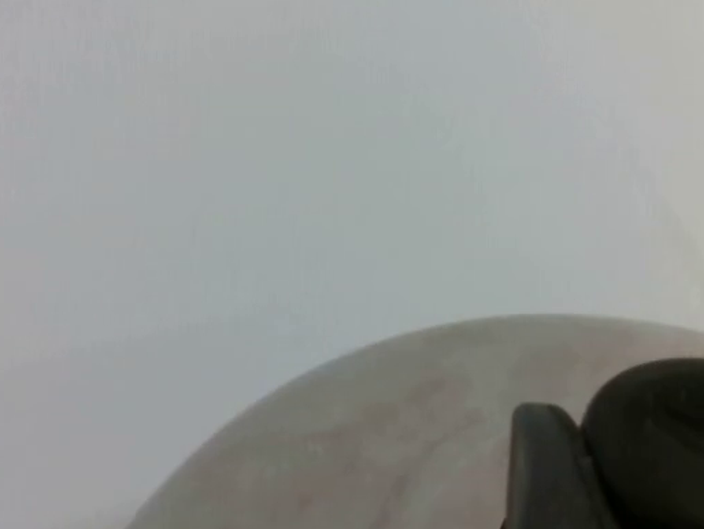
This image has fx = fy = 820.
The camera sees the surface at (x=6, y=304) at a depth of 0.266 m.
From the viewpoint of this photo, the surface at (x=302, y=139) is 0.295 m away.
The range from the camera to the surface at (x=44, y=335) is 0.274 m.
